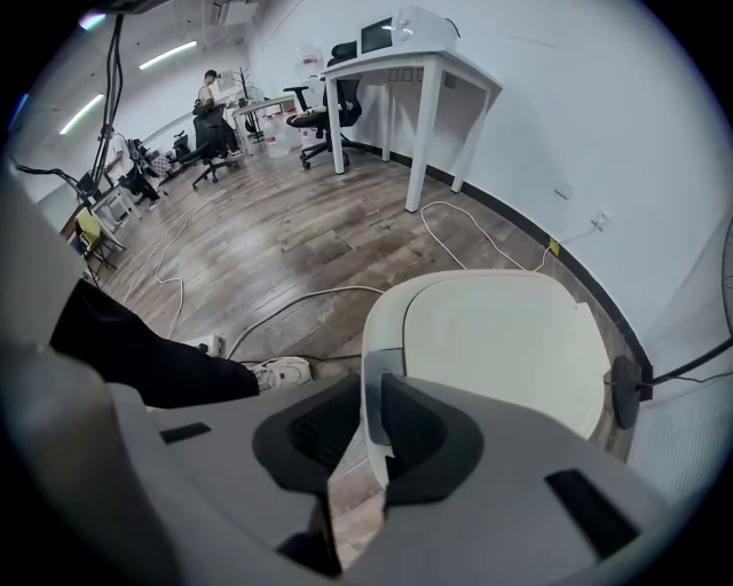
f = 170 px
Query: How far away does the surface at (226, 200) sit from the point where this was shot (millimeters)? A rough figure will do.
Result: 1149 millimetres.
Query: Say how far the surface at (522, 220) is from the surface at (226, 200). (in millimeters) A rough figure will do.
Result: Estimated: 2262 millimetres.
Query: Camera distance of the surface at (518, 238) (millimeters)? A rough figure will do.
Result: Its depth is about 852 millimetres.
